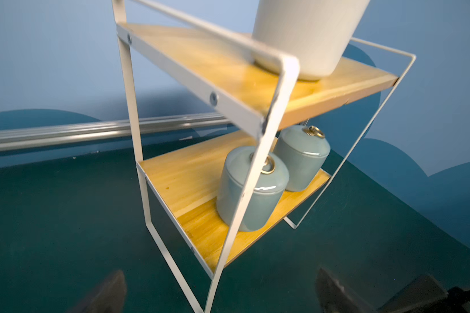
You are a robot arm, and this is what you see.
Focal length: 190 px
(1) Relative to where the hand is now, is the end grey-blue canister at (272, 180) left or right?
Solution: right
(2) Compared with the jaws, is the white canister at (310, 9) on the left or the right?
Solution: right
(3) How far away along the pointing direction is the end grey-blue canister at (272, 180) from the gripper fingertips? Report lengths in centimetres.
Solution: 10.7 cm
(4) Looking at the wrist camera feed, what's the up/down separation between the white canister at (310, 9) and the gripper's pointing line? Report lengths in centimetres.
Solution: 11.3 cm up
